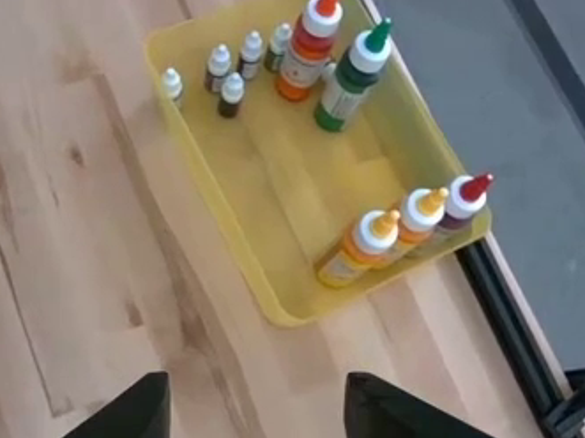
Query: Camera's view: is rightward or leftward the way to push the white cap near (235, 85) so it ends up touching the small bottle near (372, 235)? Format: JSON
Result: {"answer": "rightward"}
Query: To push the red cap near (474, 186) away from the small bottle near (372, 235), which side of the red cap near (474, 186) does my hand go on, right or left, from the camera's view? Format: JSON
Result: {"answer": "left"}
Query: Which direction in the picture, right or left, would the red cap near (474, 186) travel if it were pushed directly toward the gripper? Format: JSON
Result: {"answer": "left"}
